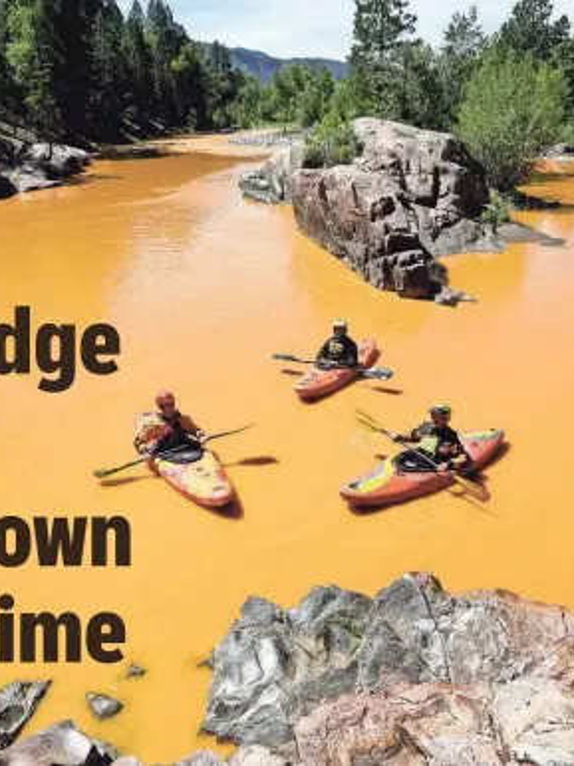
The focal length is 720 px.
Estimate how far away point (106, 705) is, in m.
6.434
